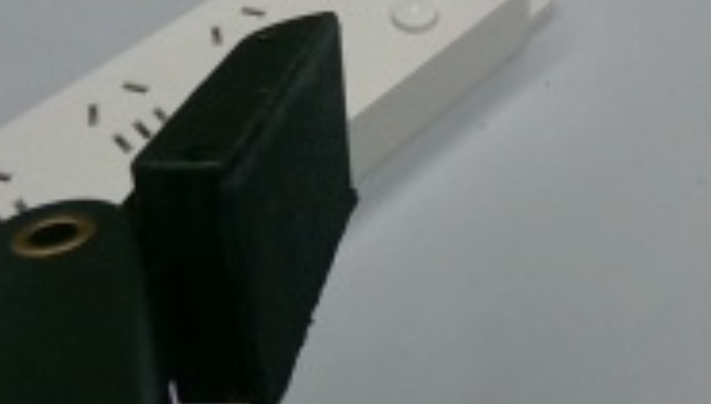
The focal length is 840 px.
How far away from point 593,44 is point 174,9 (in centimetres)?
15.1

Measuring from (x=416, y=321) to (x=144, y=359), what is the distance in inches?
7.20

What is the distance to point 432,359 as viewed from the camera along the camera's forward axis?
0.783 ft

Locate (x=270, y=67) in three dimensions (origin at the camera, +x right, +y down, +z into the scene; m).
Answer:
(-0.009, -0.015, 0.097)

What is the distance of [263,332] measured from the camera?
0.086m

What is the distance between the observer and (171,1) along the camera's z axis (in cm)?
31.4

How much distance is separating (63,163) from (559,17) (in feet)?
0.557

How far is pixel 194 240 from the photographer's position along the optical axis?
0.081 m

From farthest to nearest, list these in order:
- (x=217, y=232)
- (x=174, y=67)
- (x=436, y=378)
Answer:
1. (x=174, y=67)
2. (x=436, y=378)
3. (x=217, y=232)

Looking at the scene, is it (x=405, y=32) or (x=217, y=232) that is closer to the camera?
(x=217, y=232)

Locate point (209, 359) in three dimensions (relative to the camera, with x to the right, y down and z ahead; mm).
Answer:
(-13, 15, 86)

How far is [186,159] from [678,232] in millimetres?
203

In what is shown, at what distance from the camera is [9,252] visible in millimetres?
80

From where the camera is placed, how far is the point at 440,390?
234 mm

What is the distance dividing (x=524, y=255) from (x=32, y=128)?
0.143 meters

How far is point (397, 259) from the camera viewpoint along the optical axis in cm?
25.5

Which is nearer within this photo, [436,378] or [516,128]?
[436,378]

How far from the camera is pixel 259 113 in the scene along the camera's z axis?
0.087 m

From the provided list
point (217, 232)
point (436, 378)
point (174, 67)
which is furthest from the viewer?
point (174, 67)

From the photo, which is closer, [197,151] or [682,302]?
[197,151]

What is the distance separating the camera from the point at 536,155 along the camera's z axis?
0.268 m

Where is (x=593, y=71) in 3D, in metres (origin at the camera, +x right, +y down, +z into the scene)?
(0.083, -0.046, 0.283)
